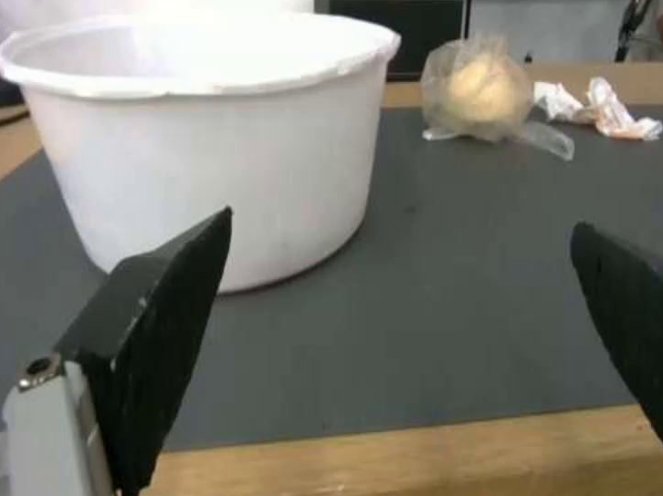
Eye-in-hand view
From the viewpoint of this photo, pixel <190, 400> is eight inches away.
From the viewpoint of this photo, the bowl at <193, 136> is eight inches away.
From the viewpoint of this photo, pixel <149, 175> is eight inches away.
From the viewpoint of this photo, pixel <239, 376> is eight inches away.
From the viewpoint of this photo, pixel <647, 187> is fourteen inches away.
